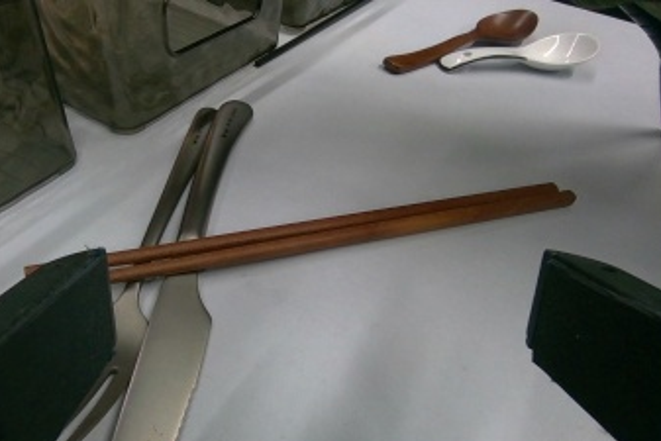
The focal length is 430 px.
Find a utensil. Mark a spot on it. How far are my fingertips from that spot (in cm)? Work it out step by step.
Where the fingertips would meet: at (318, 263), depth ≈ 11.4 cm
Utensil: at (561, 51), depth ≈ 33.2 cm
Ahead = object depth - fingertip depth = 33.2 - 11.4 = 21.8 cm
Right of the fingertips ≈ 21.0 cm
Down from the fingertips ≈ -15.2 cm
Distance = √(ahead² + right² + down²) = √(21.8² + 21.0² + (-15.2)²) = 33.9 cm
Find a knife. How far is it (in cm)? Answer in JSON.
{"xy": [165, 377], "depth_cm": 13.8}
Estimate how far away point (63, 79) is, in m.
0.22
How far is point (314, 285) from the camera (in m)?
0.17
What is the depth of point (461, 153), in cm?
24.7
